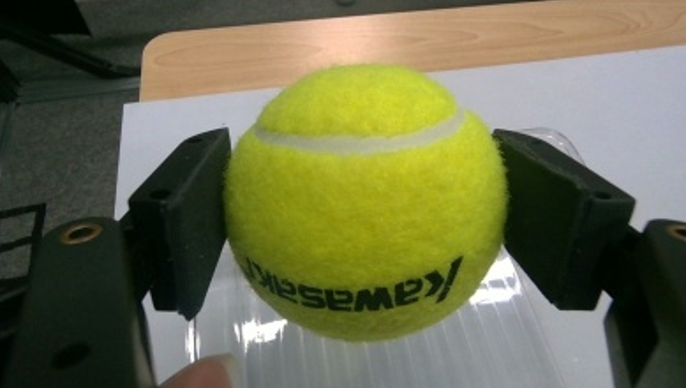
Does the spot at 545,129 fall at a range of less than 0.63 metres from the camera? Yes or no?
yes
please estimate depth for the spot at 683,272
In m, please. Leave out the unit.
0.06
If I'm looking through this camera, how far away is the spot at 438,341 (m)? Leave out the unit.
0.19
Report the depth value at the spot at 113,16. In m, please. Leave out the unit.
1.28
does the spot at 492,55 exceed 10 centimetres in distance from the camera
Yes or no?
yes
